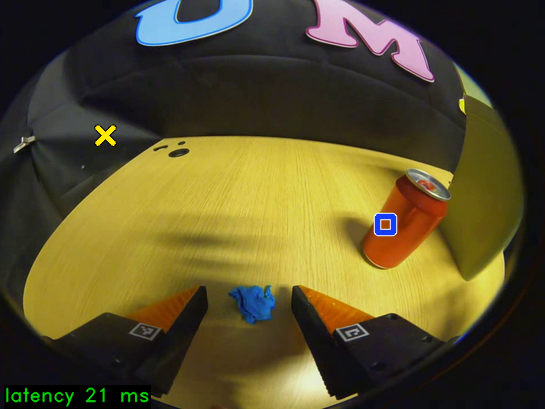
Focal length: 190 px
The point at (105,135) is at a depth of 33.4cm.
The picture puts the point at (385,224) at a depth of 15.8cm.
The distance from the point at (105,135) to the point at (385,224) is 68.3cm.
